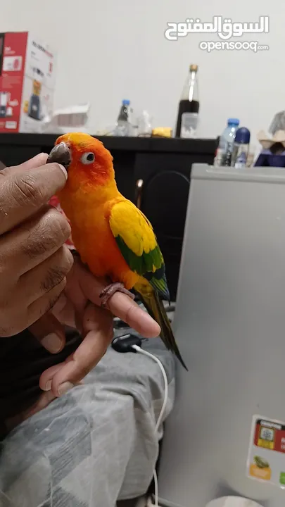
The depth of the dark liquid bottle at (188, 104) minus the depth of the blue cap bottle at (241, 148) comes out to 44 centimeters.
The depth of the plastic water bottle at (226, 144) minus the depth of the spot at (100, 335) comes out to 86 centimeters.
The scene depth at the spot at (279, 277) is 164 centimeters.
